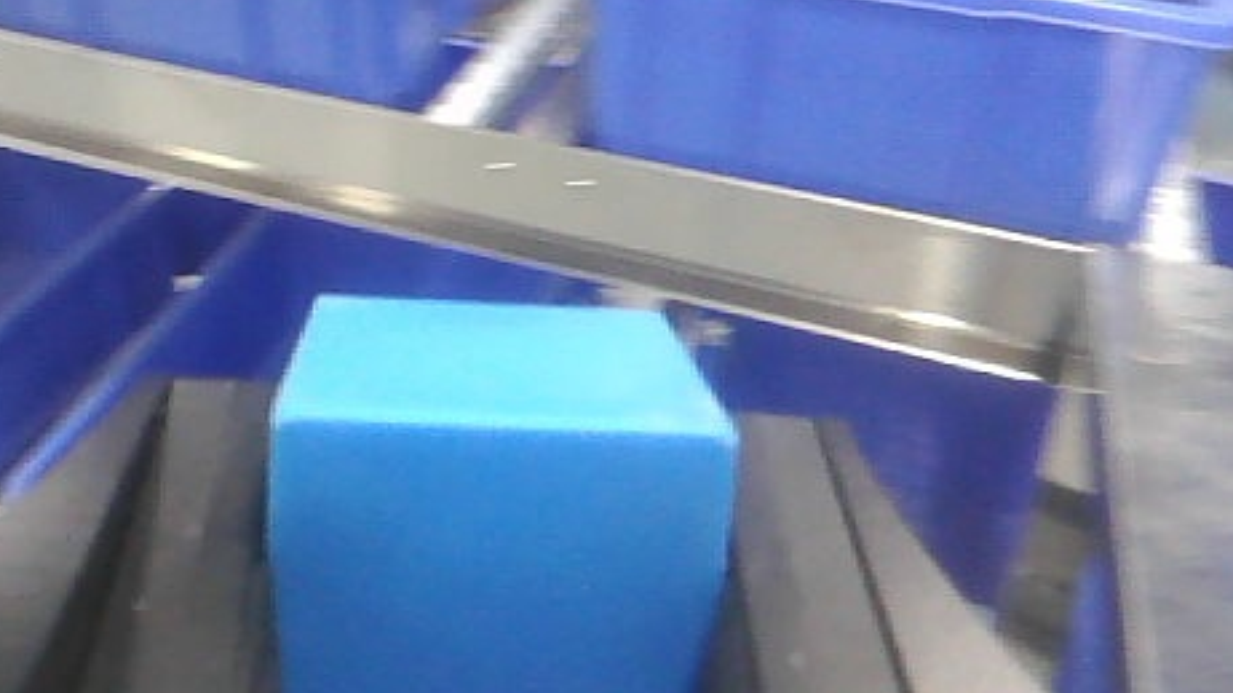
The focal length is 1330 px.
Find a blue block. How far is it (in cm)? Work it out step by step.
Pixel: (501, 573)
Edges: (274, 563), (723, 583)
Size in the image = √((723 - 274)² + (583 - 563)²) = 449 px
Physical size ≈ 3.4 cm
Distance from the camera = focal length · physical size / size in the image = 1330 · 3.4 / 449 = 10.1 cm
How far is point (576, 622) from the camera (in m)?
0.101
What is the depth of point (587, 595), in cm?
10.0
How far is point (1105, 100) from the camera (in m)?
0.712
